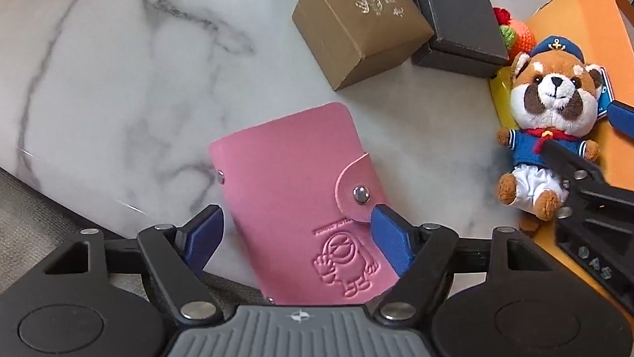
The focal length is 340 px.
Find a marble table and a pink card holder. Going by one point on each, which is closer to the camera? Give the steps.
Marble table: pixel (126, 17), depth ~ 17.9 cm
Pink card holder: pixel (299, 186), depth ~ 14.2 cm
Comparison: 14.2 < 17.9
Closer to the camera: pink card holder
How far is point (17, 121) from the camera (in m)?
0.14
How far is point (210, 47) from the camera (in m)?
0.19
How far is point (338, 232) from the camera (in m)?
0.14
